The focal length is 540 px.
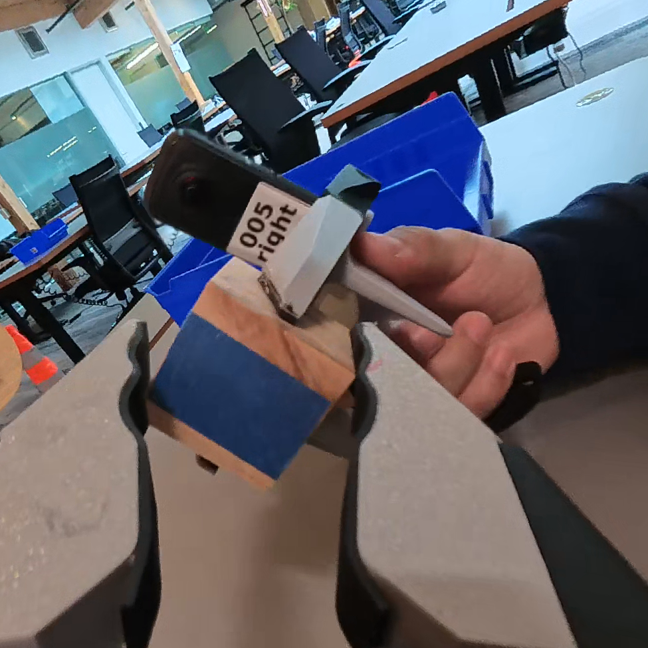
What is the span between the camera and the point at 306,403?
0.400 feet

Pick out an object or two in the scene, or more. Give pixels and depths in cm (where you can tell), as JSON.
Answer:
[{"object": "wooden cube", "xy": [235, 399], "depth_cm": 12.1}, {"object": "blue bin", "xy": [429, 165]}]

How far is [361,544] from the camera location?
73mm

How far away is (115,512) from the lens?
0.073 meters

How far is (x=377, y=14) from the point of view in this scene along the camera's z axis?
4.154m

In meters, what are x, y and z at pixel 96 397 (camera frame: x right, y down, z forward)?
(-0.044, 0.014, 0.095)

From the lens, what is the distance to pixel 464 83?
410.5 centimetres

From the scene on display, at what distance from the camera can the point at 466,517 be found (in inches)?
3.13

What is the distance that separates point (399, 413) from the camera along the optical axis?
0.100 meters

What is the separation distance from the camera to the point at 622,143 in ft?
1.750
